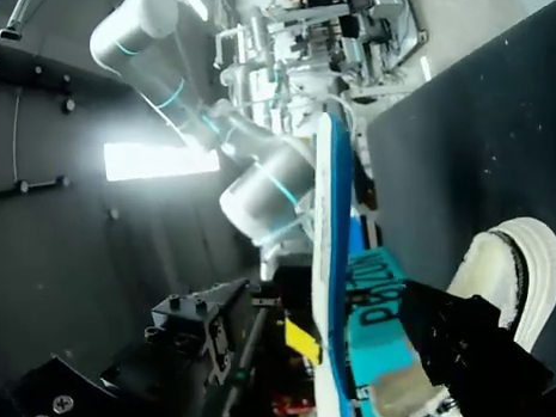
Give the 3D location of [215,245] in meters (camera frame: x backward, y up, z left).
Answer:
(-5.390, -0.804, 1.375)

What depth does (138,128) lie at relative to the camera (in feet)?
9.337

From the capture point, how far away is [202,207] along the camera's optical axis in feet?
16.636

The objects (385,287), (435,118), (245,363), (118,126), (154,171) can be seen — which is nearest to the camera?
(435,118)

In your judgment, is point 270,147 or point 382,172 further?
point 382,172

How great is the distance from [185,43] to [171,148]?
11.231ft

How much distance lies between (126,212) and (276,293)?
3.206 metres

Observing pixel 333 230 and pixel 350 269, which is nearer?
pixel 333 230

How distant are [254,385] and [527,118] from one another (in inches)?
170.43

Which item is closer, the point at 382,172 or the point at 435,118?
the point at 435,118

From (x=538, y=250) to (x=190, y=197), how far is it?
491.6cm

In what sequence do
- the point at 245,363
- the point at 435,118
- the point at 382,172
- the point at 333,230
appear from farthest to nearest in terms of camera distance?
the point at 245,363 > the point at 382,172 > the point at 435,118 > the point at 333,230

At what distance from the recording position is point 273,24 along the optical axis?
1731mm

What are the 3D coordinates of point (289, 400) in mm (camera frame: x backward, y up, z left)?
(-2171, -2091, -9)

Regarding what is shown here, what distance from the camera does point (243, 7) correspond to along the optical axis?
532.5 cm

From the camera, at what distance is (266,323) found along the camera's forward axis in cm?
517.8

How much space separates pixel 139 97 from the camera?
2.779 m

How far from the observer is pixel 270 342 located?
4.572 m

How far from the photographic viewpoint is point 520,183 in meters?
0.122

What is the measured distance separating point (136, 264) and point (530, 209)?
3470mm

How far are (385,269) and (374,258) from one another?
7.9 cm

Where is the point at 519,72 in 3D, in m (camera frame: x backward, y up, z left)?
(-0.091, 0.094, -0.158)

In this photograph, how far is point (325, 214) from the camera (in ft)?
0.393
